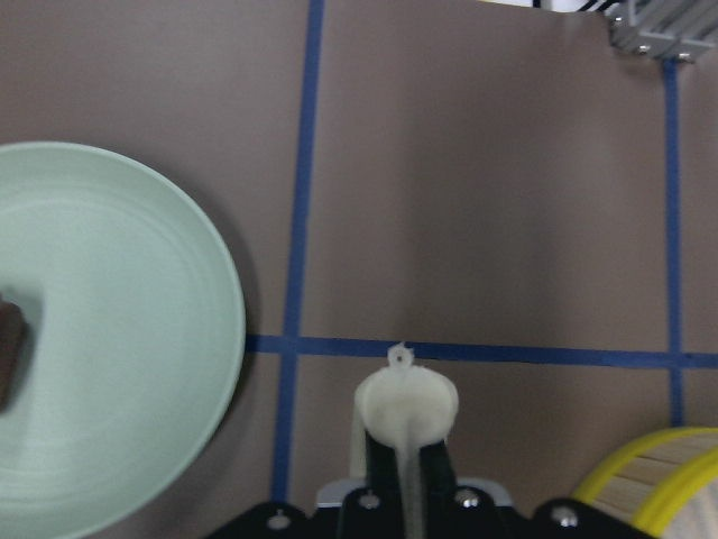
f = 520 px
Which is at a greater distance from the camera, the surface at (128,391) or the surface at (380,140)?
It would be the surface at (380,140).

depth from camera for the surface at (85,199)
Somewhere near 11.0 inches.

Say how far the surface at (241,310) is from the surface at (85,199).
They're about 4.1 inches apart.

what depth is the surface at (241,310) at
It's roughly 11.1 inches from the lens.

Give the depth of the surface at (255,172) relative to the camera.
It's roughly 12.0 inches from the lens.

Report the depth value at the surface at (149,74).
I'd say 12.0 inches.

